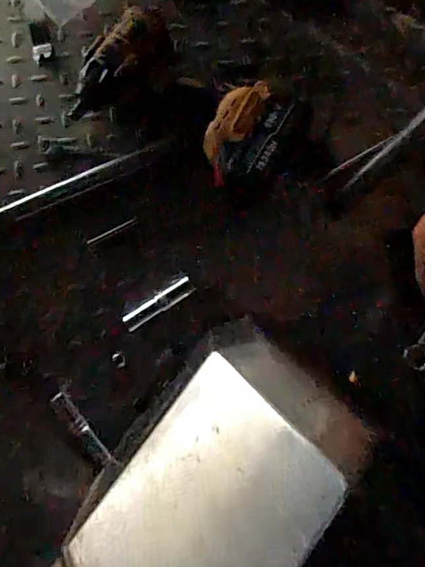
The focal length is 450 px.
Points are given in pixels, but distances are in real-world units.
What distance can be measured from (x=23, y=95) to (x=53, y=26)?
0.300 feet

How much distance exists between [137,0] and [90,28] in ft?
0.243

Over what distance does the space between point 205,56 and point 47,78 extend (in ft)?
0.638

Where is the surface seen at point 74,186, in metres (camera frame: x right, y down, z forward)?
(-0.151, -0.107, 0.468)

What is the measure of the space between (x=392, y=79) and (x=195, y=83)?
0.828 feet

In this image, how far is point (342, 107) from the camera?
517 millimetres

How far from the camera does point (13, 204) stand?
18.26 inches

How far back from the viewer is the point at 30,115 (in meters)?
0.476

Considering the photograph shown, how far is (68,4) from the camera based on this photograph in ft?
1.544

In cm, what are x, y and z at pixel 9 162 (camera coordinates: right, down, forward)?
(-23.0, -13.8, 47.4)

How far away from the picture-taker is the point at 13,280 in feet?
1.555

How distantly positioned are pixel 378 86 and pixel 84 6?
1.234 feet

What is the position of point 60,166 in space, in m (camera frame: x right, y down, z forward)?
(-0.171, -0.131, 0.474)

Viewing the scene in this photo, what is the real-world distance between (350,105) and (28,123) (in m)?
0.387

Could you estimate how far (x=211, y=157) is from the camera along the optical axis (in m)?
0.441

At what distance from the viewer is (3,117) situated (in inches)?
18.74

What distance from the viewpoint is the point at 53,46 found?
476 mm

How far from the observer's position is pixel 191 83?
45.1cm
